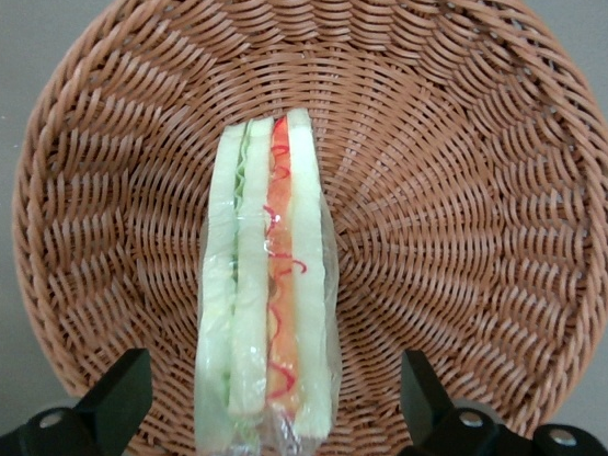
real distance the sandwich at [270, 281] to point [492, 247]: 14 cm
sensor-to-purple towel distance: Not in this picture
